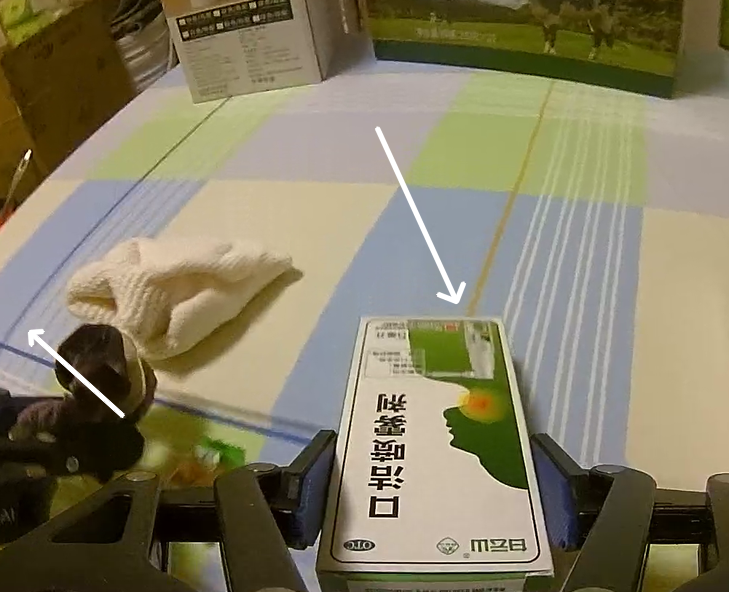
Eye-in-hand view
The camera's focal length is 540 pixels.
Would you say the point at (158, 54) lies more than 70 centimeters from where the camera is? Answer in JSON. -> {"result": true}
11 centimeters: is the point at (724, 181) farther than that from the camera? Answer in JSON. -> {"result": true}
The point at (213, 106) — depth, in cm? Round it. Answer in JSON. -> {"result_cm": 47}
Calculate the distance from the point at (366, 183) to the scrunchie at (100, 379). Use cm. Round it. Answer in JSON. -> {"result_cm": 21}
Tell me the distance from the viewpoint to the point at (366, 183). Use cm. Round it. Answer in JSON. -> {"result_cm": 33}
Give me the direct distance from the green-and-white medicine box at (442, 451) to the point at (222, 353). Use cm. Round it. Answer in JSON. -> {"result_cm": 16}
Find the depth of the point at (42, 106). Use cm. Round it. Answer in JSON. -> {"result_cm": 93}
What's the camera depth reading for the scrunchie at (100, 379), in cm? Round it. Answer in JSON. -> {"result_cm": 18}
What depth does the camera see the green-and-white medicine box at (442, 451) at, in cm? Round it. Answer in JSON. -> {"result_cm": 13}
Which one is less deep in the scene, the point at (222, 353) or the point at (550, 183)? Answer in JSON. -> {"result": "point at (222, 353)"}
